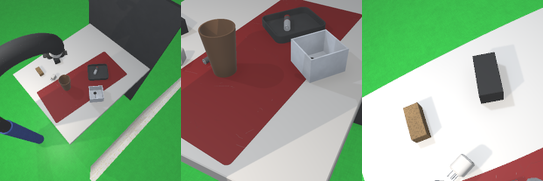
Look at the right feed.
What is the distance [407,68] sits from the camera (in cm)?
131.6

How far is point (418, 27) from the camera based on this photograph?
1446 millimetres

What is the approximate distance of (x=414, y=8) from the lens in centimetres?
154.3

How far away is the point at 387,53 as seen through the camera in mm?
1408

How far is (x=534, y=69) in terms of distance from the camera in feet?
1.397
